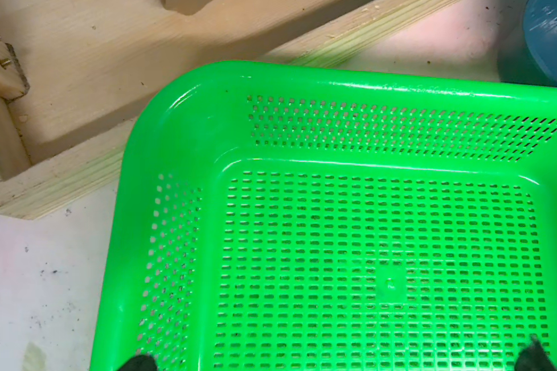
Would you need to slide right to line up with the green basket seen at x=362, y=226? (yes/no)

yes

Compute the depth of the green basket in camera coordinates. [centimetres] Say it as you would aloud.

thirty-two centimetres

